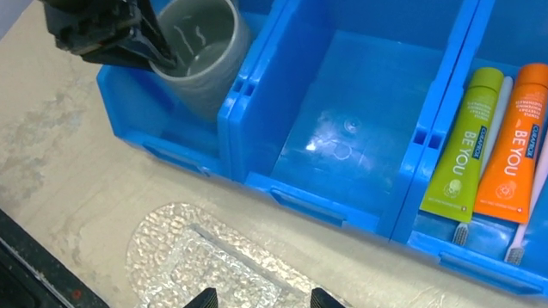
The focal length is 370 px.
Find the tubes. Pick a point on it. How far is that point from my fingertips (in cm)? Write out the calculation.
Where the fingertips would meet: at (263, 293), depth ≈ 14.6 cm
Tubes: at (514, 140), depth ≈ 33.3 cm
Ahead = object depth - fingertip depth = 33.3 - 14.6 = 18.7 cm
Right of the fingertips ≈ 22.3 cm
Down from the fingertips ≈ -9.0 cm
Total distance = sqrt(ahead^2 + right^2 + down^2) = sqrt(18.7^2 + 22.3^2 + (-9.0)^2) = 30.5 cm
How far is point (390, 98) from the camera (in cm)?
39.8
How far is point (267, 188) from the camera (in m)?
0.345
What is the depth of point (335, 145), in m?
0.398
